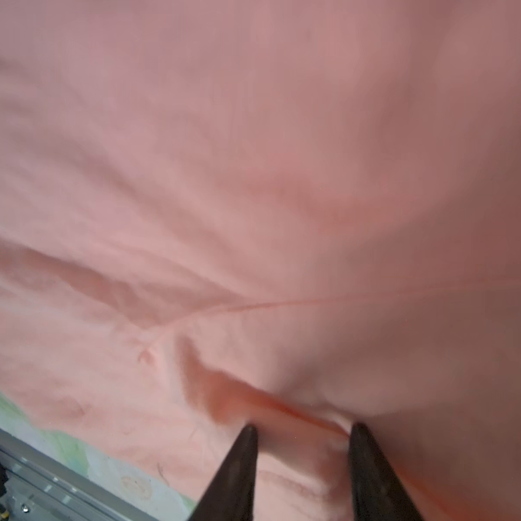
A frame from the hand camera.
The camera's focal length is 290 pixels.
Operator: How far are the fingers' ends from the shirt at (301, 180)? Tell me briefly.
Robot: approx 75 mm
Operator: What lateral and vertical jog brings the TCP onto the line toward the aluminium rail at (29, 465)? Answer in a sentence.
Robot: Shift 238 mm left and 166 mm down.
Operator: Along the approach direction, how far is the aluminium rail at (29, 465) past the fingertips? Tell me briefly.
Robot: 99 mm from the fingertips.
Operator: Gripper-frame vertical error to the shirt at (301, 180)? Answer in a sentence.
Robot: Move 75 mm up.
